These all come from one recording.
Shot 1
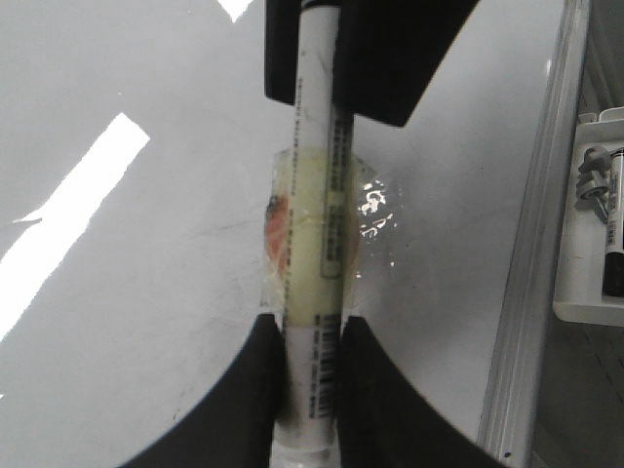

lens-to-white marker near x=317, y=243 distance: 111 mm
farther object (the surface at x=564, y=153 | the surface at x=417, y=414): The surface at x=564, y=153
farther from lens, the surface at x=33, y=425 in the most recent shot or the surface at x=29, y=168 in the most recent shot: The surface at x=29, y=168 in the most recent shot
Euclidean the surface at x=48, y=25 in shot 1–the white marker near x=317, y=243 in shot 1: 218 mm
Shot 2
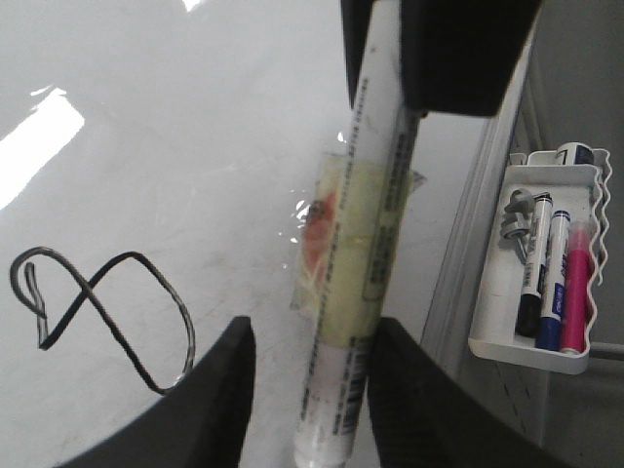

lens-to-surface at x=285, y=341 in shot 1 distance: 110 mm
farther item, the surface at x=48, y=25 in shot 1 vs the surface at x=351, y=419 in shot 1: The surface at x=48, y=25 in shot 1
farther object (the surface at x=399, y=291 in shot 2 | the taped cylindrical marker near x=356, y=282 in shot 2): The surface at x=399, y=291 in shot 2
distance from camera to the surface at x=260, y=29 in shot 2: 282 mm
